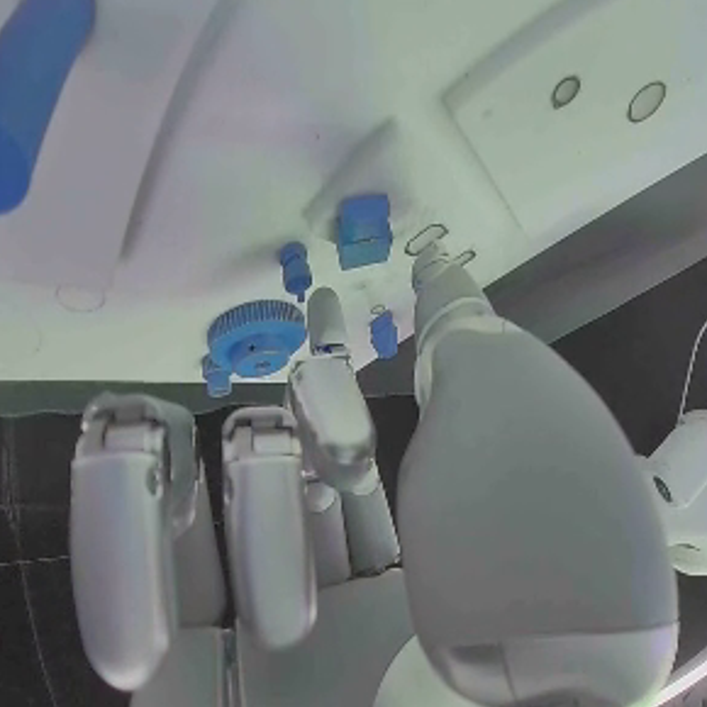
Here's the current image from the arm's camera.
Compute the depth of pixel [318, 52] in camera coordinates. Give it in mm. 80
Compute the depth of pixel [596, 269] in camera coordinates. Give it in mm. 279
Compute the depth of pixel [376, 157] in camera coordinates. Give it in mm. 112
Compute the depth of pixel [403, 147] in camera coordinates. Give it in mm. 112
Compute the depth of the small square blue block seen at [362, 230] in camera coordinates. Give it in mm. 126
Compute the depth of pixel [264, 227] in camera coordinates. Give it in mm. 135
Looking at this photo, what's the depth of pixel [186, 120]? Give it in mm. 85
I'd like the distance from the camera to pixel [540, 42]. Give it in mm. 77
